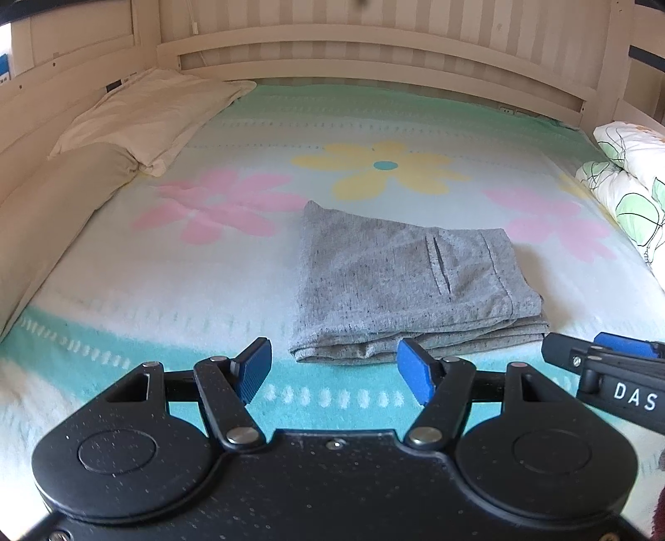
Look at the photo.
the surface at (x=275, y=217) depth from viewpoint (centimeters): 46.5
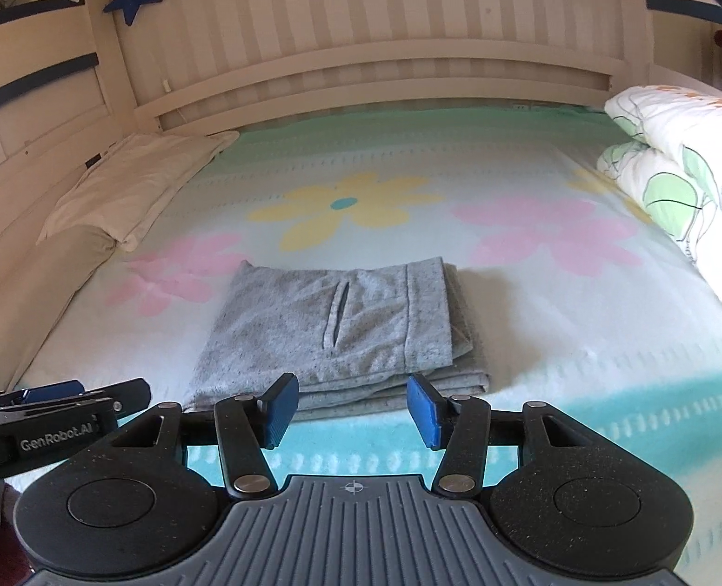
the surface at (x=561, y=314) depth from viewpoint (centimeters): 35.9
